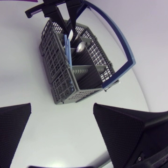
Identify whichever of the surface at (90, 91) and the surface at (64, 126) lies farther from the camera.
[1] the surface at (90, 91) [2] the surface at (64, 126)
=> [2]
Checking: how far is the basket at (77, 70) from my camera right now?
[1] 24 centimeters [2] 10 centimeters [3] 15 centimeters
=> [1]
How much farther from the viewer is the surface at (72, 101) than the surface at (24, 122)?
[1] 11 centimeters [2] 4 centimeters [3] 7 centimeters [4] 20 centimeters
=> [4]
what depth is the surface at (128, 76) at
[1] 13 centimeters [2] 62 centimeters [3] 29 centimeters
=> [2]
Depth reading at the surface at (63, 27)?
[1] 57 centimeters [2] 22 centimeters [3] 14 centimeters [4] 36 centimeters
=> [2]
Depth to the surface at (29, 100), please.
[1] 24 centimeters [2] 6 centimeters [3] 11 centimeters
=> [1]
